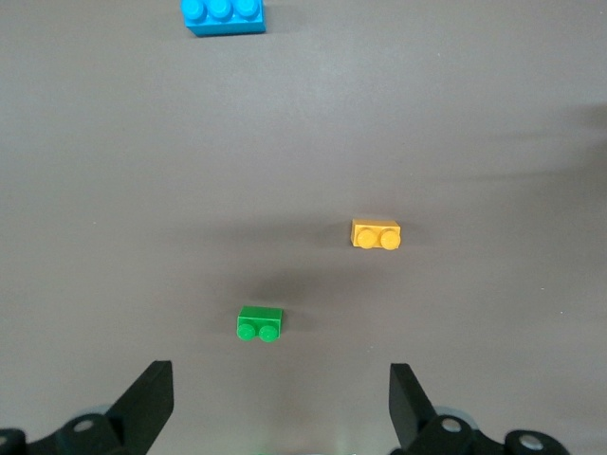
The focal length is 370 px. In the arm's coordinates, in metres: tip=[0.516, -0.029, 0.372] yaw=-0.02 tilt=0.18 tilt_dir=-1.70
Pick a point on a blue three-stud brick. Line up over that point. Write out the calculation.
Blue three-stud brick: pixel (207, 18)
Spot straight below the gripper: (303, 205)
Offset right in the image ≈ -0.109 m
Offset up in the image ≈ 0.236 m
Image right, in the arm's axes = (cos(yaw), sin(yaw)) = (cos(-0.02), sin(-0.02)) = (1.000, -0.020)
Image up, in the arm's axes = (-sin(yaw), cos(yaw)) = (0.020, 1.000)
Move = offset right × image right + offset up × image up = -0.109 × (1.000, -0.020) + 0.236 × (0.020, 1.000) = (-0.104, 0.238) m
New position = tip + move = (0.516, -0.029) + (-0.104, 0.238) = (0.412, 0.209) m
Distance to move = √((-0.104)² + 0.238²) = 0.260 m
Lined up before moving (within 0.02 m)? 0.260 ≥ 0.02, so no
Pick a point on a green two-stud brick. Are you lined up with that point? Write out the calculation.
Green two-stud brick: pixel (258, 321)
Spot straight below the gripper: (303, 205)
Offset right in the image ≈ -0.069 m
Offset up in the image ≈ -0.161 m
Image right, in the arm's axes = (cos(yaw), sin(yaw)) = (cos(-0.02), sin(-0.02)) = (1.000, -0.020)
Image up, in the arm's axes = (-sin(yaw), cos(yaw)) = (0.020, 1.000)
Move = offset right × image right + offset up × image up = -0.069 × (1.000, -0.020) + (-0.161) × (0.020, 1.000) = (-0.072, -0.160) m
New position = tip + move = (0.516, -0.029) + (-0.072, -0.160) = (0.444, -0.189) m
Distance to move = √((-0.072)² + (-0.160)²) = 0.175 m
Lined up (within 0.02 m)? 0.175 ≥ 0.02, so no
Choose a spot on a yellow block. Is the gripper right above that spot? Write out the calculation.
Yellow block: pixel (370, 232)
Spot straight below the gripper: (303, 205)
Offset right in the image ≈ 0.089 m
Offset up in the image ≈ -0.030 m
Image right, in the arm's axes = (cos(yaw), sin(yaw)) = (cos(-0.02), sin(-0.02)) = (1.000, -0.020)
Image up, in the arm's axes = (-sin(yaw), cos(yaw)) = (0.020, 1.000)
Move = offset right × image right + offset up × image up = 0.089 × (1.000, -0.020) + (-0.030) × (0.020, 1.000) = (0.088, -0.032) m
New position = tip + move = (0.516, -0.029) + (0.088, -0.032) = (0.604, -0.061) m
Distance to move = √(0.088² + (-0.032)²) = 0.094 m
Lined up (within 0.02 m)? 0.094 ≥ 0.02, so no
